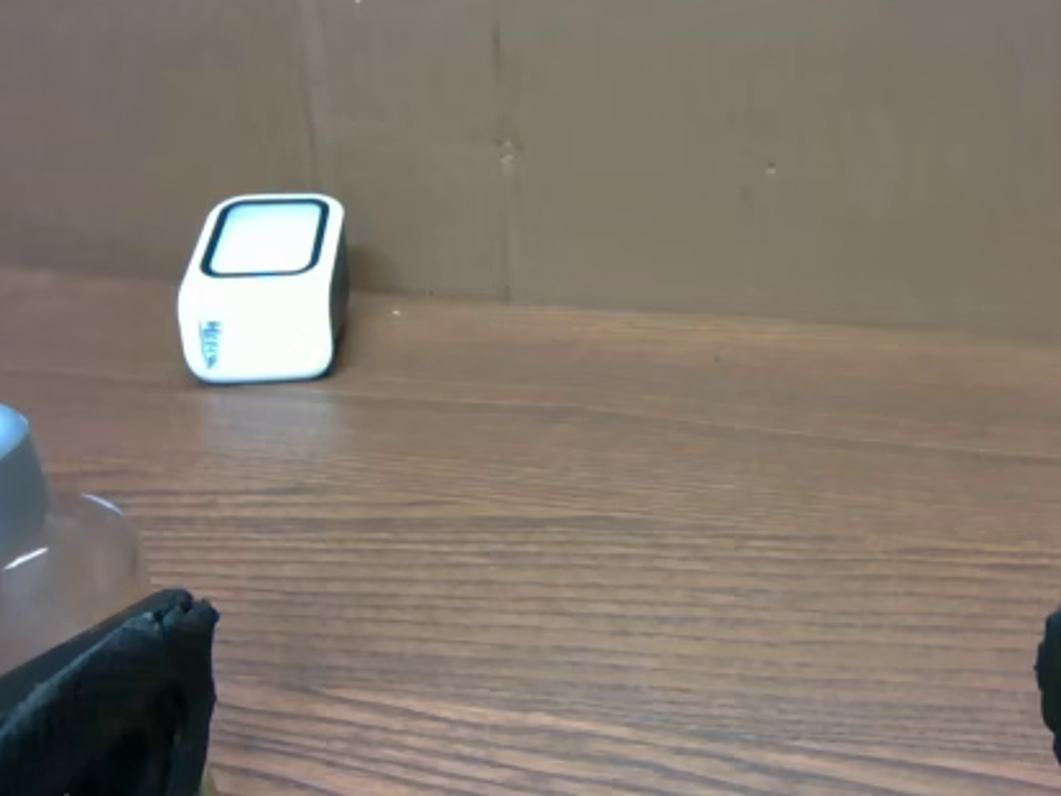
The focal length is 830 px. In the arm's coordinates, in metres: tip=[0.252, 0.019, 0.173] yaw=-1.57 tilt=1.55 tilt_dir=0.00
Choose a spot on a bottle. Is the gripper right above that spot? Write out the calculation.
Bottle: pixel (8, 562)
Where the gripper would land: below the image
Error right in the image ≈ -0.137 m
Error up in the image ≈ 0.068 m
Image right, in the arm's axes = (cos(yaw), sin(yaw)) = (cos(-1.57), sin(-1.57)) = (0.001, -1.000)
Image up, in the arm's axes = (-sin(yaw), cos(yaw)) = (1.000, 0.001)
Move = error right × image right + error up × image up = -0.137 × (0.001, -1.000) + 0.068 × (1.000, 0.001) = (0.068, 0.137) m
New position = tip + move = (0.252, 0.019) + (0.068, 0.137) = (0.320, 0.156) m
Distance to move = √(0.068² + 0.137²) = 0.153 m
Lined up (within 0.02 m)? 0.153 ≥ 0.02, so no
